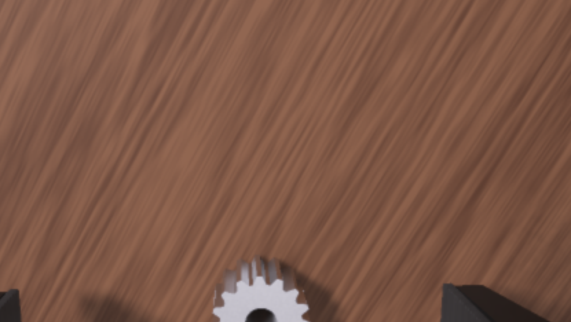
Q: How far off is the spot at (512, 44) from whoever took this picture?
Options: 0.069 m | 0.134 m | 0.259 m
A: 0.134 m
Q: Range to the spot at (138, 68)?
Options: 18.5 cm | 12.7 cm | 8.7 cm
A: 12.7 cm
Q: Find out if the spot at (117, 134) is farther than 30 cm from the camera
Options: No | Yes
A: No
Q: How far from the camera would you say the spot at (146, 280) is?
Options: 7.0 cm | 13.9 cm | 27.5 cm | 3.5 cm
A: 13.9 cm
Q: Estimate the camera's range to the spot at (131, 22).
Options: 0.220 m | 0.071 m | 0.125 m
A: 0.125 m
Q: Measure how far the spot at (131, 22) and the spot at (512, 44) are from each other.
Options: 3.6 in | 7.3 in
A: 3.6 in
